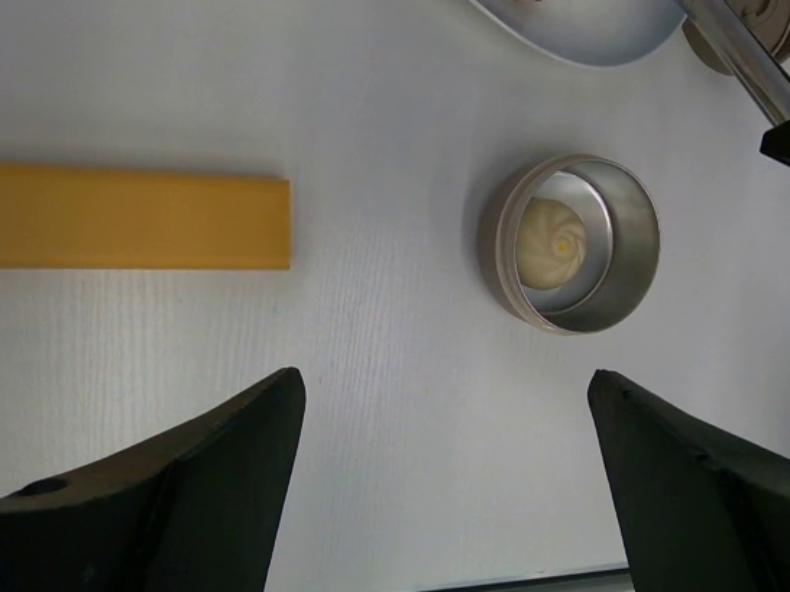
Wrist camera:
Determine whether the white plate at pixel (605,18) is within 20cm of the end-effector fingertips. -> no
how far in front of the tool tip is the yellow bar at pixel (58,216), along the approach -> about 12.8cm
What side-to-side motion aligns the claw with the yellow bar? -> 19.4cm left
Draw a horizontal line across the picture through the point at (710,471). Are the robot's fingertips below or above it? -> above
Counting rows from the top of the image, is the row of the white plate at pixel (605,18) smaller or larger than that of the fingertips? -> smaller
